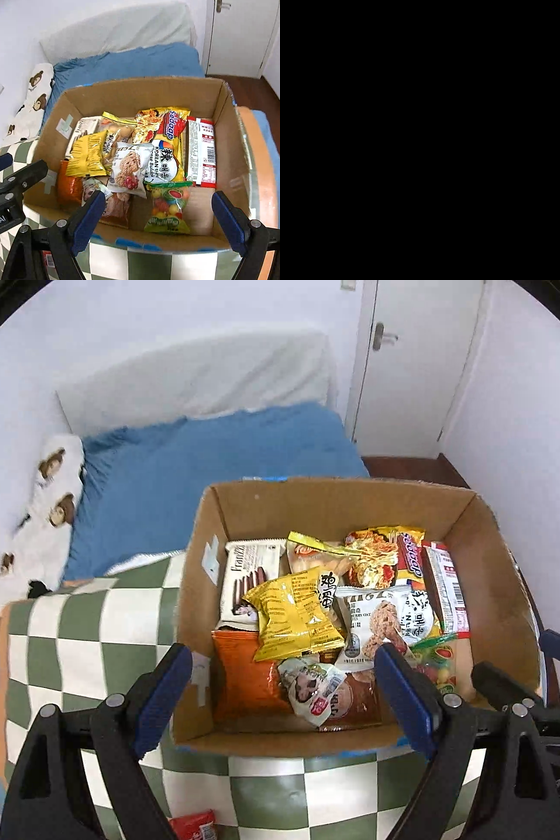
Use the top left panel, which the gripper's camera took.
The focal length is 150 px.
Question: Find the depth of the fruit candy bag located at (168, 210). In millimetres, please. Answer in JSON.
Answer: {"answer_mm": 200}

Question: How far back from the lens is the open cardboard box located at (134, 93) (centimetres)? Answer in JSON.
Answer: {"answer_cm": 27.2}

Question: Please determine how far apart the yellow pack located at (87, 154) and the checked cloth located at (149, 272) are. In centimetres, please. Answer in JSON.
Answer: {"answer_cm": 22.8}

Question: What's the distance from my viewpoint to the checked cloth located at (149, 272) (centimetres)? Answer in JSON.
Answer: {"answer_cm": 17.2}

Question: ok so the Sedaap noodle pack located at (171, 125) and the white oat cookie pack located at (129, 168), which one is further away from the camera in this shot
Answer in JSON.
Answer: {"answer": "Sedaap noodle pack"}

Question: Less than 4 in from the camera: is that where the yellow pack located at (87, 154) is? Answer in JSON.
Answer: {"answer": false}

